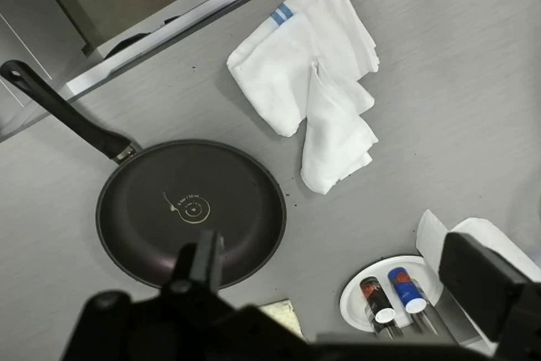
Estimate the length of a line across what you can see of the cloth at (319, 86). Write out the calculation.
Physical size ≈ 18.8 cm
Edges: (267, 123), (374, 49)
Size in the image = √((374 − 267)² + (123 − 49)²) = 130 px
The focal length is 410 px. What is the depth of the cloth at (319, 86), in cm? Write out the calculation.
Depth = focal length × physical size ÷ size in the image = 410 × 18.8 ÷ 130 = 59.3 cm
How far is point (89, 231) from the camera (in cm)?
73.6
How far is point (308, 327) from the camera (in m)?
0.932
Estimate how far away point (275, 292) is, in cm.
85.9
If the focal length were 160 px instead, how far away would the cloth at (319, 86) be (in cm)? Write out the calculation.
Depth = focal length × physical size ÷ size in the image = 160 × 18.8 ÷ 130 = 23.1 cm
